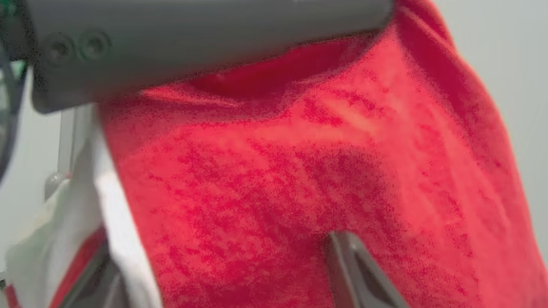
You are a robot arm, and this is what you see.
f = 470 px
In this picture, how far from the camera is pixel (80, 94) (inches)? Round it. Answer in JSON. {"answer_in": 4}
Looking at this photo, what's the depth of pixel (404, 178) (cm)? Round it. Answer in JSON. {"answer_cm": 12}
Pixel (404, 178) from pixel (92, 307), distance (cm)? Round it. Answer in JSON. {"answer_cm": 8}
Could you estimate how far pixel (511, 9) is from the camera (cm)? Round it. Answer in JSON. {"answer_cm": 57}
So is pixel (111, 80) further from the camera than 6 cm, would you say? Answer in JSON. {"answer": true}
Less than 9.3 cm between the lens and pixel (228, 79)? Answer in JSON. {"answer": false}
